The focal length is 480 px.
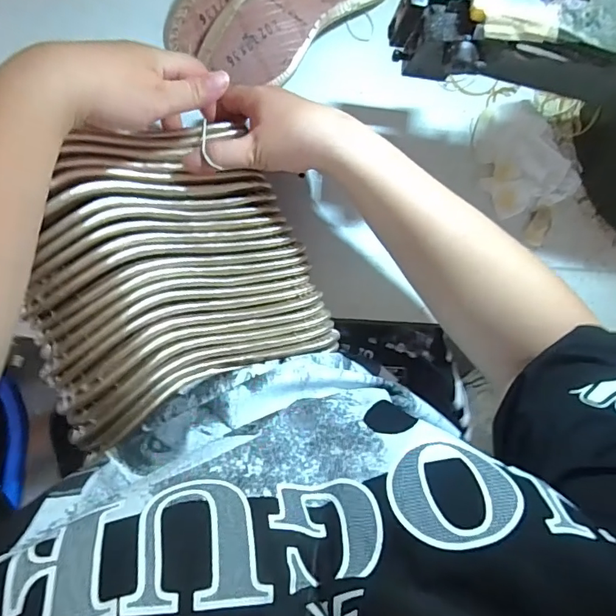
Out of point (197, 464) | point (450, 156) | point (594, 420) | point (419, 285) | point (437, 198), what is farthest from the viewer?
point (450, 156)

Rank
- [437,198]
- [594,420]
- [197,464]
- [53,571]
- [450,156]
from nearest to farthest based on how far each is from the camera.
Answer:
[53,571]
[197,464]
[594,420]
[437,198]
[450,156]

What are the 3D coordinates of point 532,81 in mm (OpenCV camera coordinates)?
(159, -160, 339)

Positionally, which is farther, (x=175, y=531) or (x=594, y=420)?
(x=594, y=420)

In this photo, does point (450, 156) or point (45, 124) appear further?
point (450, 156)

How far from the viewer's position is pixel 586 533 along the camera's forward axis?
20.1cm

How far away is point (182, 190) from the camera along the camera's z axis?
39.2 cm

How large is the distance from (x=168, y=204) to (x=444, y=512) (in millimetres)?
306

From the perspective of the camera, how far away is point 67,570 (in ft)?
0.582

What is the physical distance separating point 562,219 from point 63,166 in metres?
0.462

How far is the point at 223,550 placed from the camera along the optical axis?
0.196 m

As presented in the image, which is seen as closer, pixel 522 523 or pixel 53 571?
pixel 53 571

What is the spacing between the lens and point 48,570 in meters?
0.177

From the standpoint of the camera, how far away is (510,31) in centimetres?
29.9

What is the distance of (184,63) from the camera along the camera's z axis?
13.55 inches

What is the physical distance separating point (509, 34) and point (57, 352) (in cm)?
38.5

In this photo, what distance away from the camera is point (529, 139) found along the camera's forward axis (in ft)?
1.557

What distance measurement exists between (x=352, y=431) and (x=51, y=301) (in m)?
0.252

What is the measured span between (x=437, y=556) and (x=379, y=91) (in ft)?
1.383

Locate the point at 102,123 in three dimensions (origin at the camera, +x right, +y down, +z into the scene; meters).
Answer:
(-0.130, -0.117, 0.304)

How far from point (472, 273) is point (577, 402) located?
0.101m

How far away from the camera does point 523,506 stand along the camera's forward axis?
208mm

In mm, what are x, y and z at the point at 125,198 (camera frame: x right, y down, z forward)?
(-144, -86, 377)
